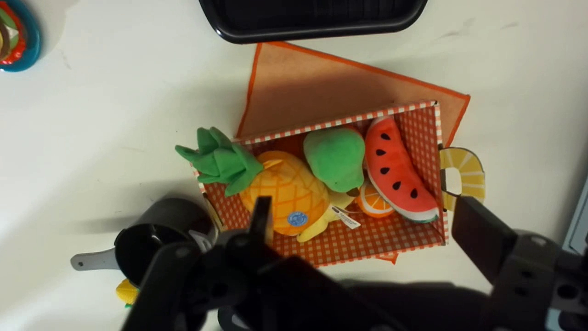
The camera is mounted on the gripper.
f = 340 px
Estimate the green pear's real width, not how big it looks in the image. Answer in millimeters. Digits only. 57
When you look at this photo, can you tell me which of the two, the orange pineapple or the checkered basket, is positioned farther away from the camera that took it? checkered basket
How far is the table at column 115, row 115 from the green pear at column 334, row 156? Answer in millimeters. Digits only. 301
